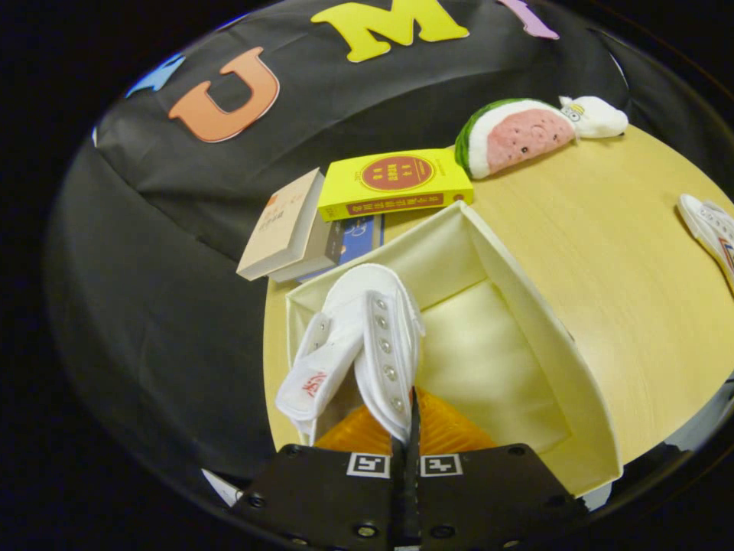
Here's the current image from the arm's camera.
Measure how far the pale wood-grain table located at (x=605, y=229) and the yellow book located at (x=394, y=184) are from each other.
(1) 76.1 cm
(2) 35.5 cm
2

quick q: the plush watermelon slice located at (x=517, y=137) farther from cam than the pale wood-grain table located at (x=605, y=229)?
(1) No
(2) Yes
2

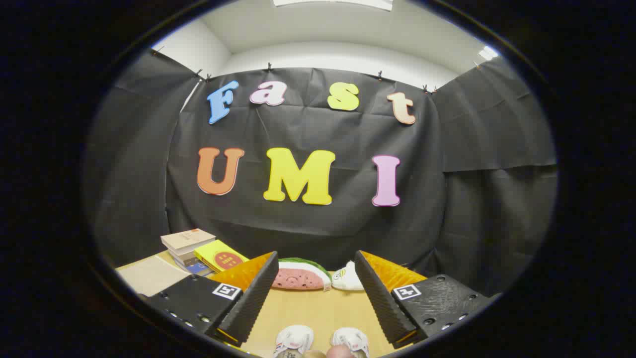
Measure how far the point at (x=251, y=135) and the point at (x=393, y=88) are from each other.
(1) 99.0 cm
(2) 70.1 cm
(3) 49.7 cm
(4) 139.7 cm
1

